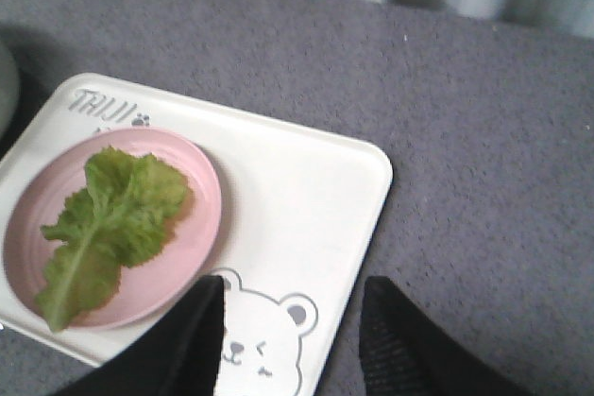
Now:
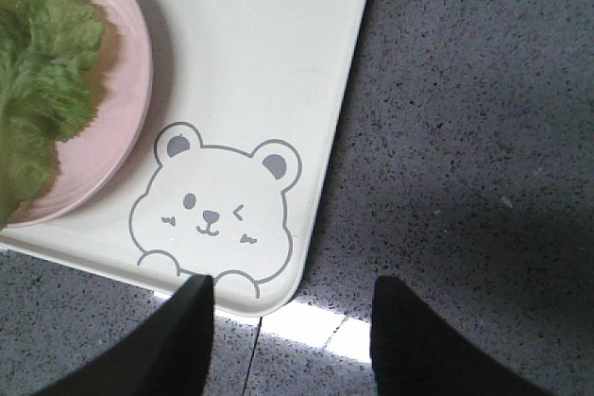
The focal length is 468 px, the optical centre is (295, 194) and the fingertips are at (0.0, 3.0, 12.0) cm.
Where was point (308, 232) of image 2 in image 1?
[317, 372]
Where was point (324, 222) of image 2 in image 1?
[330, 367]
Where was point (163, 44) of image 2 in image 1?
[227, 210]
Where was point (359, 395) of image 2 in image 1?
out of view
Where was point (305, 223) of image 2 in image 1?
[315, 365]
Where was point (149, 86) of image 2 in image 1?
[211, 238]
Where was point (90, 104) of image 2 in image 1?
[160, 243]
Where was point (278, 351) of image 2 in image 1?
out of view
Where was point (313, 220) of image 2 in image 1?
[323, 363]
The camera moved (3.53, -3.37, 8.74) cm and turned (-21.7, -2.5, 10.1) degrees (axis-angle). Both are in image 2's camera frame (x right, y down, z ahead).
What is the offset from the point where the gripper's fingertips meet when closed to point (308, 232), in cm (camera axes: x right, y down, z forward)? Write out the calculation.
Match in image 1: (317, 372)
Lens distortion: small
Corrected for the turn = (317, 372) rotated by (21.7, 2.5, -10.1) degrees = (350, 180)
Parallax in y = 180 - 232 = -52 px
Pixels from centre = 180 - 194 = -14 px
Depth = (focal length * move down - pixels from centre * move ahead) / parallax = (468 * (-3.37) - (-14) * 8.74) / (-52) = (-1577.16 - (-122.36)) / (-52) = -1454.8 / (-52) = 28.0 cm
Right of the camera = (x - centre x) * depth / focal length = (308 - 295) * 28.0 / 468 = 0.8 cm
Down from the camera = (y - centre y) * depth / focal length = (232 - 194) * 28.0 / 468 = 2.3 cm
Offset = (right, down, depth) - fingertips = (0.8, 2.3, 28.0) - (0.0, 3.0, 12.0) = (0.8, -0.7, 16.0) cm
Between the fingers? no
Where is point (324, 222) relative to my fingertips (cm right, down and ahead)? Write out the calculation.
Match in image 1: (330, 367)
Lens distortion: small
Corrected for the turn = (330, 367) rotated by (21.7, 2.5, -10.1) degrees = (361, 174)
Parallax in y = 174 - 222 = -48 px
Pixels from centre = 174 - 194 = -20 px
Depth = (focal length * move down - pixels from centre * move ahead) / parallax = (468 * (-3.37) - (-20) * 8.74) / (-48) = (-1577.16 - (-174.8)) / (-48) = -1402.36 / (-48) = 29.2 cm
Right of the camera = (x - centre x) * depth / focal length = (324 - 295) * 29.2 / 468 = 1.8 cm
Down from the camera = (y - centre y) * depth / focal length = (222 - 194) * 29.2 / 468 = 1.7 cm
Offset = (right, down, depth) - fingertips = (1.8, 1.7, 29.2) - (0.0, 3.0, 12.0) = (1.8, -1.3, 17.2) cm
Between the fingers? no
